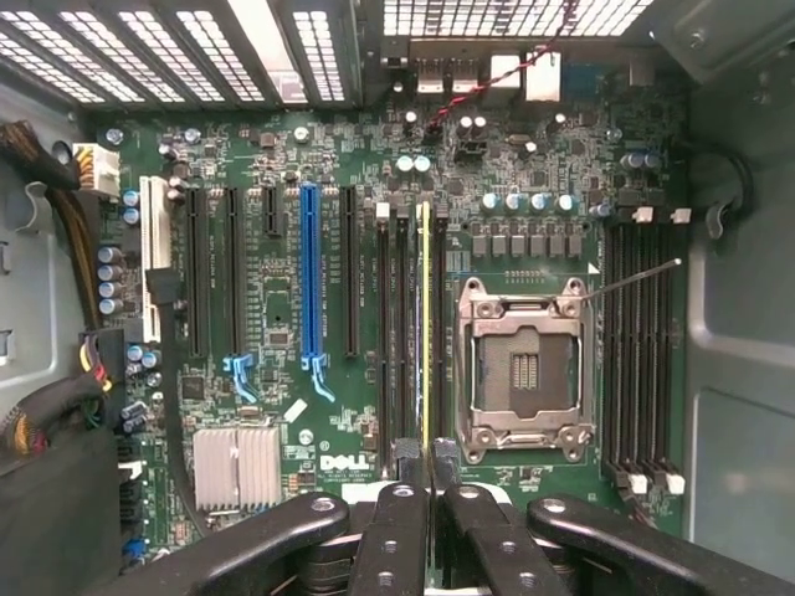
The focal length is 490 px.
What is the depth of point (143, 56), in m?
0.20
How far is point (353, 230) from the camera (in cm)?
26.0
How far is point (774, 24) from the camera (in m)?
0.17
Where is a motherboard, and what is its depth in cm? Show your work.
Pixel: (390, 273)
Edges: (106, 323), (683, 301)
Size in pixels = √((683 − 106)² + (323 − 301)²) = 577 px
True size ≈ 31.9 cm
Distance from the camera = focal length × true size ÷ size in pixels = 490 × 31.9 ÷ 577 = 27.1 cm
